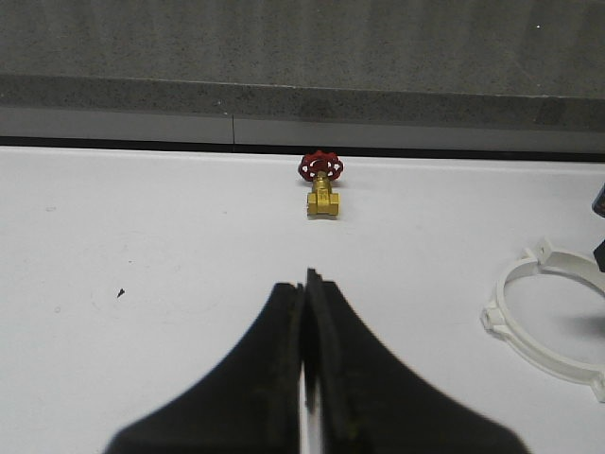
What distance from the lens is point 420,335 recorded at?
0.40m

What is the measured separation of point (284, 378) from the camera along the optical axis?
0.246ft

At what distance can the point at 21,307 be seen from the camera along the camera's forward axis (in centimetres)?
39.9

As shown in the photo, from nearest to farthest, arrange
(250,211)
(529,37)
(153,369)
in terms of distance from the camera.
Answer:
(153,369)
(250,211)
(529,37)

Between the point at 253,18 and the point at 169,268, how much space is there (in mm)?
430

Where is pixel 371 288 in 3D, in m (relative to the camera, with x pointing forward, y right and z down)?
(0.434, 0.064, 0.078)

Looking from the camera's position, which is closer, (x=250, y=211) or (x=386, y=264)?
(x=386, y=264)

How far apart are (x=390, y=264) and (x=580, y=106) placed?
0.31 meters

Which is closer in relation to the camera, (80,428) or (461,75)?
(80,428)

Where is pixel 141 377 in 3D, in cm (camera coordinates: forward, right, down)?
(35.6, -12.4, 13.1)

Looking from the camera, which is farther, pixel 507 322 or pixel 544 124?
pixel 544 124

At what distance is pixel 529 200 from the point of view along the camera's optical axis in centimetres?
54.6

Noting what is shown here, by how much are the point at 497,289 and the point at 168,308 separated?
0.29 m

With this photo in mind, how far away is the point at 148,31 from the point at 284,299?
2.031 feet

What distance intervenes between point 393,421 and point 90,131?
0.60 meters

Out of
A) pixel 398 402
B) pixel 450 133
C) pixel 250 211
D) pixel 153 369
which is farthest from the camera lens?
pixel 450 133

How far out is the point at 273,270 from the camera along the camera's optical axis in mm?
446

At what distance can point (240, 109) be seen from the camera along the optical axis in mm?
551

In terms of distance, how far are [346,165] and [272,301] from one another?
484 mm

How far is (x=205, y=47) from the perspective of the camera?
0.60 metres

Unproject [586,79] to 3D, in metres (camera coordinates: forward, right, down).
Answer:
(0.580, 0.351, -0.156)

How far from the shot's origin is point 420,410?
65 millimetres

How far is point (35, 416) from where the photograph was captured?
1.081ft
